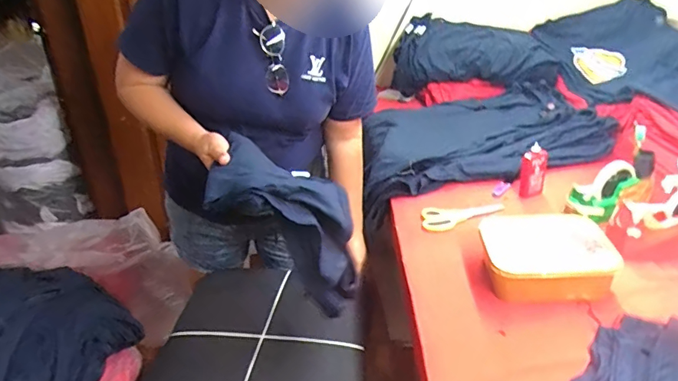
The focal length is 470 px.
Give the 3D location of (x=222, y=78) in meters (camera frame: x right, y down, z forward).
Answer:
(-0.238, -0.228, 0.962)

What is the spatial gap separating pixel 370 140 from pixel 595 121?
634mm

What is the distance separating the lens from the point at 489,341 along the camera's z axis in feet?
2.308

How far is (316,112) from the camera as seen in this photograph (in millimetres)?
1024

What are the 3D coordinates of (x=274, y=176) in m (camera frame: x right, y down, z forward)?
(-0.110, -0.025, 0.800)

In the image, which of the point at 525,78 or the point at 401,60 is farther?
the point at 401,60

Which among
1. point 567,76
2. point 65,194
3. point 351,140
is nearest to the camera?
point 351,140

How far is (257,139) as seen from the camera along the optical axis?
1.026m

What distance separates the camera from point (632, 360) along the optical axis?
601 mm

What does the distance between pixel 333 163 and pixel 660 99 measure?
839 millimetres

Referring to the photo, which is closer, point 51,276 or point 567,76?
point 51,276

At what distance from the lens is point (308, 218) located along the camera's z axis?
0.793 meters

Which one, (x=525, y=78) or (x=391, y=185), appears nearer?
(x=391, y=185)

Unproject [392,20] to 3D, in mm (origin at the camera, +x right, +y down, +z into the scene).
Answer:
(232, -733, 2028)

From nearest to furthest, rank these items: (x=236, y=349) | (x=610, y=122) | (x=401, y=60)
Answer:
(x=236, y=349) < (x=610, y=122) < (x=401, y=60)

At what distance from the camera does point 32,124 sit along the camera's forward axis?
72.93 inches

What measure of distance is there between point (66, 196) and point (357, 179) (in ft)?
4.843

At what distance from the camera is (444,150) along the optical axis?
1.237 meters

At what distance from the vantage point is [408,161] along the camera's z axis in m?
1.177

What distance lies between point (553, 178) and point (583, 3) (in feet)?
4.846

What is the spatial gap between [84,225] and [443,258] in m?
1.514

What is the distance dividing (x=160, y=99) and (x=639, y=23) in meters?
1.567

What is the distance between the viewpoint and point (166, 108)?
1.051m
